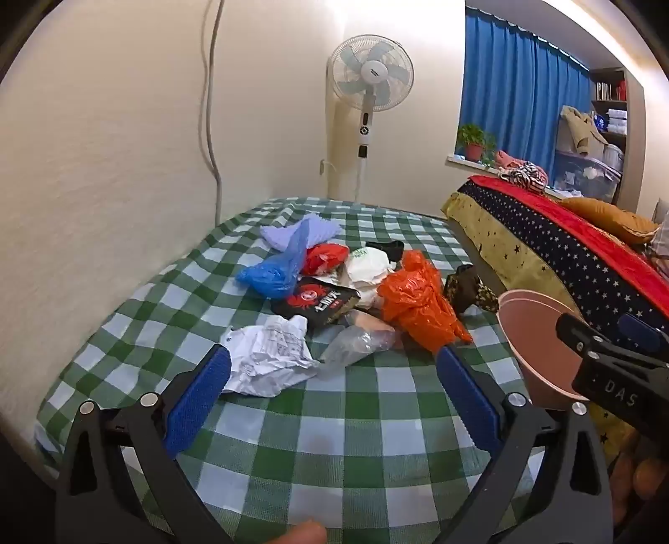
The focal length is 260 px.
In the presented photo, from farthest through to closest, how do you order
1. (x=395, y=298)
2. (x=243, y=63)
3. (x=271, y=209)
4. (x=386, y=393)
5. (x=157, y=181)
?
(x=271, y=209) > (x=243, y=63) > (x=157, y=181) > (x=395, y=298) > (x=386, y=393)

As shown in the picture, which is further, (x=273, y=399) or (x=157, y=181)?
(x=157, y=181)

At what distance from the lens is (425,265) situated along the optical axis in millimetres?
280

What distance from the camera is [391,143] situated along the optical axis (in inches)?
56.25

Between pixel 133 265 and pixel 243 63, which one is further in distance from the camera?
pixel 243 63

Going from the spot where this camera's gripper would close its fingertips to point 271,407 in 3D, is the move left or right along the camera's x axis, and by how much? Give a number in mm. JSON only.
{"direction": "left", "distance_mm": 49}

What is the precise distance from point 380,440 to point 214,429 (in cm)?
12.3

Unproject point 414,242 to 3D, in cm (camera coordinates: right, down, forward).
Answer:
(15.6, -6.1, 48.1)

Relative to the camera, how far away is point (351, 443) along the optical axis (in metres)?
0.156

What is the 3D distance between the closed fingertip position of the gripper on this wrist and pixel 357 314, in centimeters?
11.4

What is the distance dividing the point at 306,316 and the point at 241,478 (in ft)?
0.548

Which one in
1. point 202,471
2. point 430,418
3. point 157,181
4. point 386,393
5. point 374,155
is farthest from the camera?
point 374,155

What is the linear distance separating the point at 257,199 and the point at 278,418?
1.821ft

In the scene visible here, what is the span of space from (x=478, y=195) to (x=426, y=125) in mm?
750

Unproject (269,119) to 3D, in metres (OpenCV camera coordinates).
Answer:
(-0.166, -0.398, 0.568)

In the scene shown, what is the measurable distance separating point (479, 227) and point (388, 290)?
0.794 m

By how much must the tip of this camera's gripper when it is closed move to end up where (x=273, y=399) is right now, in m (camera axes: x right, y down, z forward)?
(-0.048, 0.066, 0.055)

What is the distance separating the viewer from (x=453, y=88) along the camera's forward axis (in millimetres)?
1177

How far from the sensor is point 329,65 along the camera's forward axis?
967 millimetres

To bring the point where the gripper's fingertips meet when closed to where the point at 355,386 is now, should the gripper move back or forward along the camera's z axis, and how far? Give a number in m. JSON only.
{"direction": "forward", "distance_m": 0.074}

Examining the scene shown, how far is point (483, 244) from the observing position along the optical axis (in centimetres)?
78.6

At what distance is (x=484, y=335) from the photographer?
26.0cm

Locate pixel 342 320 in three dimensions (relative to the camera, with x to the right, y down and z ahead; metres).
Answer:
(0.009, 0.050, 0.270)

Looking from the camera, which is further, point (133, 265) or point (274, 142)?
point (274, 142)

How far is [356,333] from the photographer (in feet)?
0.685

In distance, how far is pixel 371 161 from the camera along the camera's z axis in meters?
1.501

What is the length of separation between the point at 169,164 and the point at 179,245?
127 millimetres
